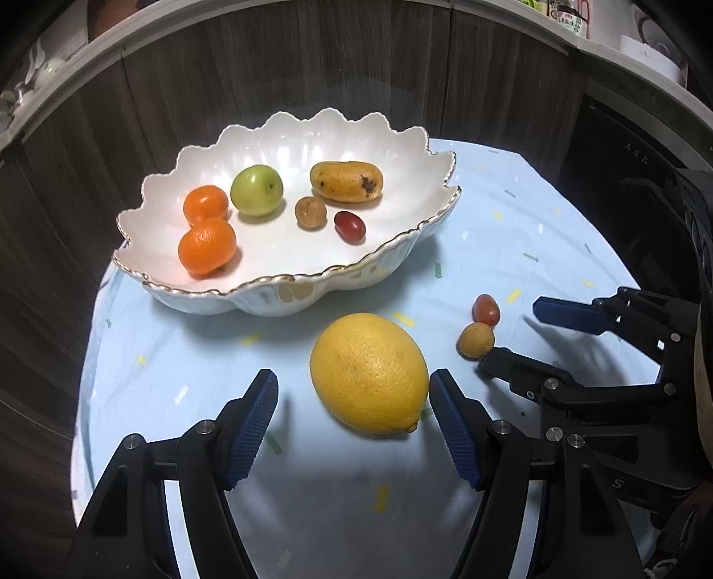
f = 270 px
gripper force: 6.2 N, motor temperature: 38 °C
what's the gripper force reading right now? 6.2 N
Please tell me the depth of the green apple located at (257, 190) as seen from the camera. Roughly 0.209 m.
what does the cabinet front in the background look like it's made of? dark wood or wood-look panels
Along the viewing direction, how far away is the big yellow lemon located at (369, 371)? Roughly 0.109 m.
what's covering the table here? a light blue cloth with small colored flecks
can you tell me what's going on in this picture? a black gripper is reaching around a big yellow fruit on a table, with a scalloped white bowl of fruit behind it and a second gripper off to the right.
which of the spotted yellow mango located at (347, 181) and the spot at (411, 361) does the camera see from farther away The spotted yellow mango located at (347, 181).
